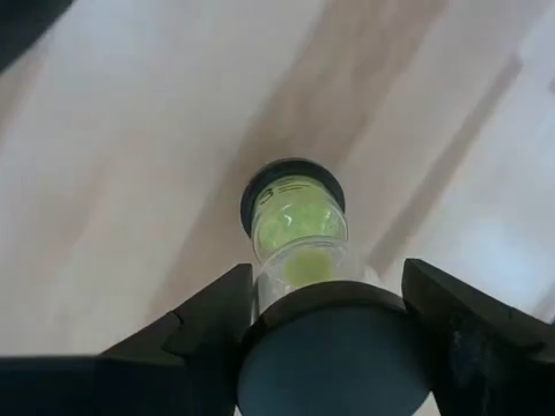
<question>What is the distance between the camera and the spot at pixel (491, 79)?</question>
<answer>18.0 centimeters</answer>
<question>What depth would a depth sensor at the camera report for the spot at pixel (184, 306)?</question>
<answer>7.7 centimeters</answer>
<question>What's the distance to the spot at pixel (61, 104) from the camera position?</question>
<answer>16.1 centimeters</answer>
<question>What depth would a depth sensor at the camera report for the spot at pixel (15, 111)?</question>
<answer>16.0 centimeters</answer>
